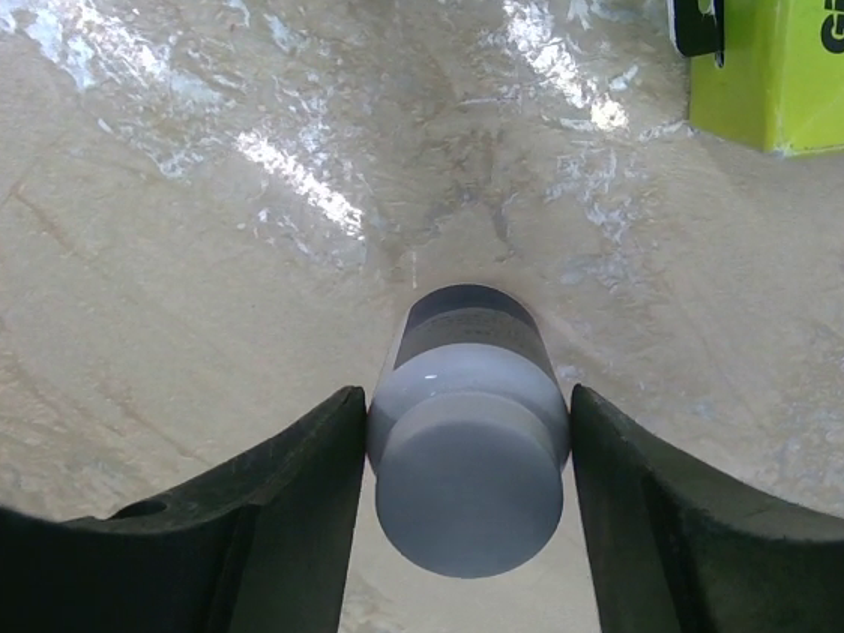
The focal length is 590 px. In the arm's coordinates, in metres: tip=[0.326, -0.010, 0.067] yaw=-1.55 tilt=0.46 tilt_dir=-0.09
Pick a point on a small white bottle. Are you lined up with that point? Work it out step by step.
Small white bottle: at (469, 446)
Where the gripper would land: (467, 398)
Error right in the image ≈ -0.001 m
Error up in the image ≈ 0.005 m (as if seen from straight overhead; perspective puts the point's pixel below the landing spot)
Image right, in the arm's axes = (cos(yaw), sin(yaw)) = (cos(-1.55), sin(-1.55)) = (0.021, -1.000)
Image up, in the arm's axes = (-sin(yaw), cos(yaw)) = (1.000, 0.021)
Move = error right * image right + error up * image up = -0.001 * (0.021, -1.000) + 0.005 * (1.000, 0.021) = (0.005, 0.001) m
Goal = tip + move = (0.326, -0.010) + (0.005, 0.001) = (0.331, -0.009) m
Length of the move = sqrt(0.005^2 + 0.001^2) = 0.005 m
Lined up (within 0.02 m)? 0.005 < 0.02, so yes
